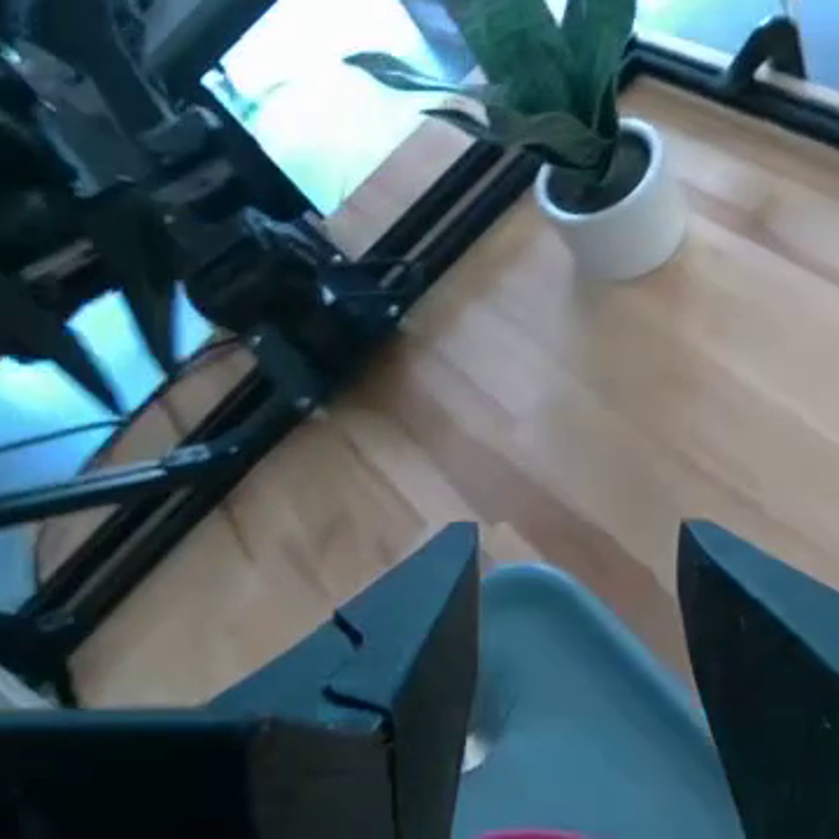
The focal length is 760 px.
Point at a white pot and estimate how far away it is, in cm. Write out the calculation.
Location: (625, 236)
Opposite edges: (561, 238), (673, 175)
Apparent span = √((673 − 561)² + (238 − 175)²) = 129 px
Actual span ≈ 9.0 cm
Distance = focal length × actual span ÷ apparent span = 760 × 9.0 ÷ 129 = 53.0 cm
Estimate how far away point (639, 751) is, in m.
0.42
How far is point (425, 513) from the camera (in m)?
0.56
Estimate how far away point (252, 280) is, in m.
0.55
